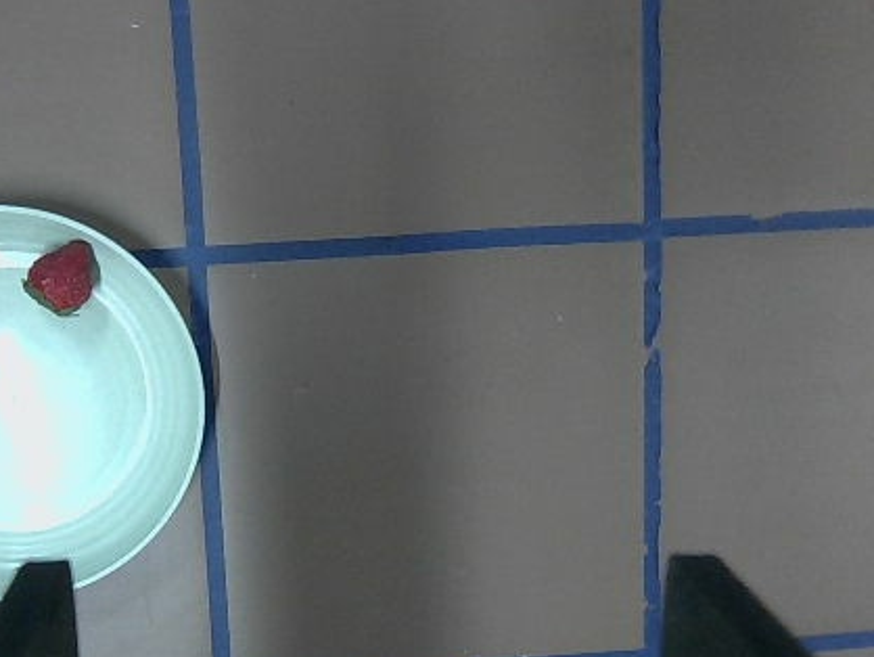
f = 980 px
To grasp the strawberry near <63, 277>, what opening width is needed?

I'd estimate 4 centimeters.

